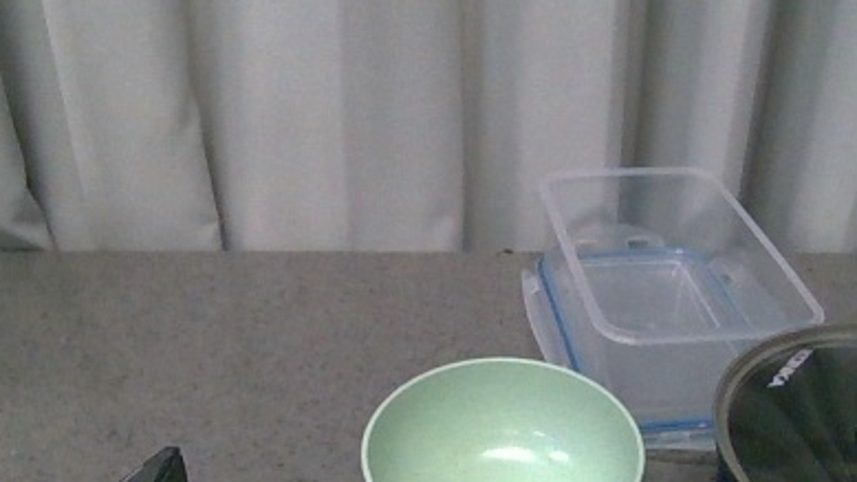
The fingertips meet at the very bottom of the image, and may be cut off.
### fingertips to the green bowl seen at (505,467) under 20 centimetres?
no

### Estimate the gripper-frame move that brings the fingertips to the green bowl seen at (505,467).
1.5 centimetres to the right / 25.8 centimetres down / 28.1 centimetres forward

